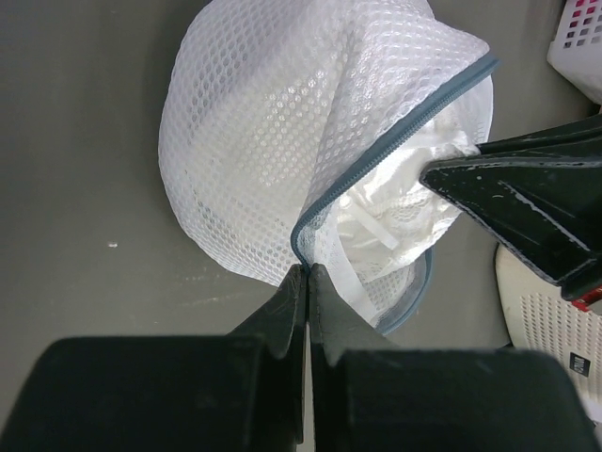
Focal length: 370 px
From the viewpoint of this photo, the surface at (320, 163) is 5.4 inches away.
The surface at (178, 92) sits 6.2 inches from the camera.
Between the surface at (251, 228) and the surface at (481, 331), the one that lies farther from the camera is the surface at (481, 331).
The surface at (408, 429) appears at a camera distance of 1.2 inches.
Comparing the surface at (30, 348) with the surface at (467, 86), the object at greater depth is the surface at (30, 348).
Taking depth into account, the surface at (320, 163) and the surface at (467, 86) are 2.3 inches apart.
